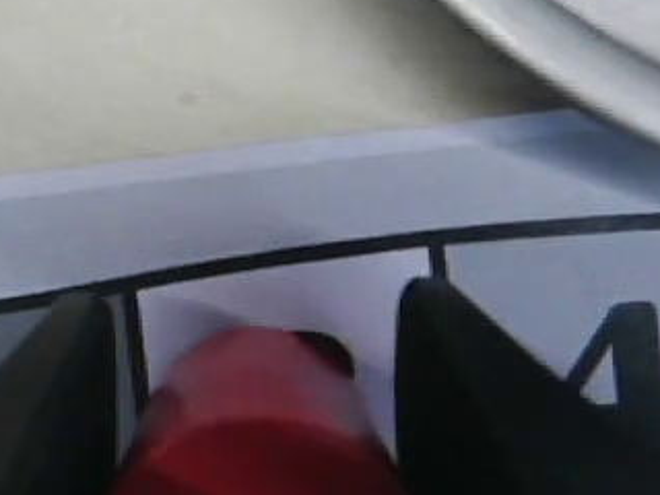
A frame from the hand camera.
Which object lies further away from the lens, point <419, 485> or point <595, 345>? point <595, 345>
Give me the depth of point <498, 427>. (in cm) A rough figure will do. 9
Checking: how far is point <355, 91> from my camera right now? (in cm) A rough figure will do. 15
How much distance separates the camera from point <588, 110>? (in cm) A rough figure will do. 11
In this photo, does point <75, 308> lie less than 20cm from the point the shot was taken from? yes
How far off is point <355, 91> from point <203, 469>? (in cm) A rough figure will do. 7
If you measured straight from point <595, 345> to point <498, 427> with a ruler, what would you get? (in cm) A rough figure will do. 7
How far does point <203, 469> lie from the point of view of this shot? (in cm) A rough figure will do. 10
